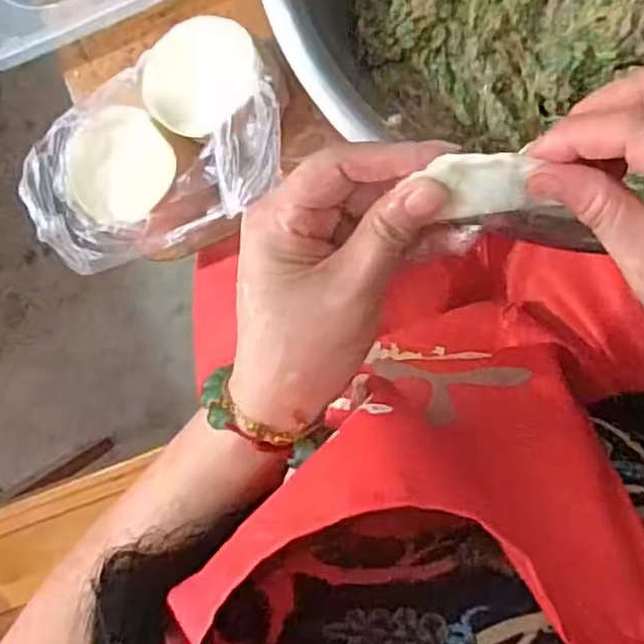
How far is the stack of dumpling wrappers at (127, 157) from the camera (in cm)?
44.8
